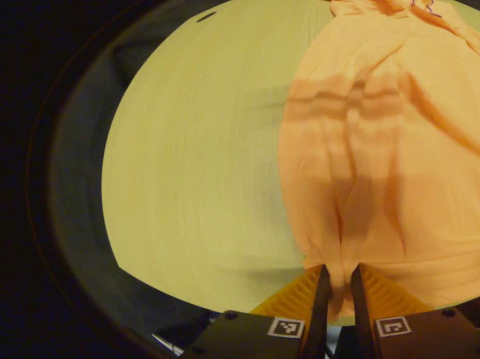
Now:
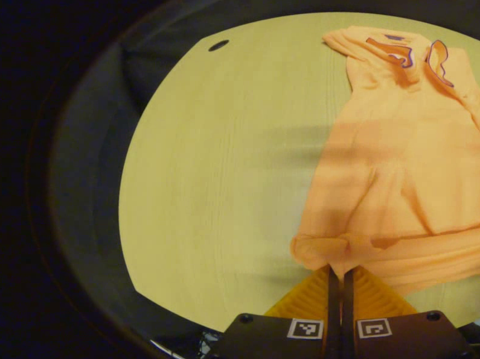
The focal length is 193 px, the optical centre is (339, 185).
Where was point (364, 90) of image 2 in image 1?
[346, 15]
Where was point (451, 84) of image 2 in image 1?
[438, 15]
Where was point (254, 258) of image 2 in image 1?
[215, 184]
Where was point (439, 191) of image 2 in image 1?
[442, 88]
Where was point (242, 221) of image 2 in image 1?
[206, 141]
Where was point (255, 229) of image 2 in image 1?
[219, 147]
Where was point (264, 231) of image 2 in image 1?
[228, 146]
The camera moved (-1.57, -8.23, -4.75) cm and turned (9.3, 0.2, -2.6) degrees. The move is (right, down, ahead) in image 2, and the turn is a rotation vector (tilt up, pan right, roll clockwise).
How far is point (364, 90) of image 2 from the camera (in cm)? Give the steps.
Match in image 1: (346, 15)
Lens distortion: too large to triangulate
Depth by eye: about 25.2 cm
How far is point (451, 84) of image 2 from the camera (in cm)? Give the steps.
Match in image 1: (438, 15)
Lens distortion: too large to triangulate
Depth by eye: about 24.0 cm
